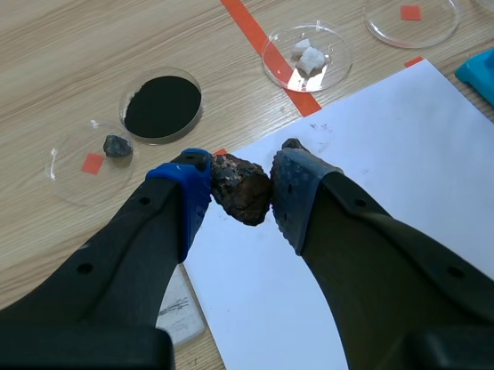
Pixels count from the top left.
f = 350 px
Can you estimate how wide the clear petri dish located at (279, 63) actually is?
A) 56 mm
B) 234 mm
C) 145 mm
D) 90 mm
D)
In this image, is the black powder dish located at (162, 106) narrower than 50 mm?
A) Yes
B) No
B)
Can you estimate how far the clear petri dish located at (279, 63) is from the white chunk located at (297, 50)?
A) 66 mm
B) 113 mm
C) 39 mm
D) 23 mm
D)
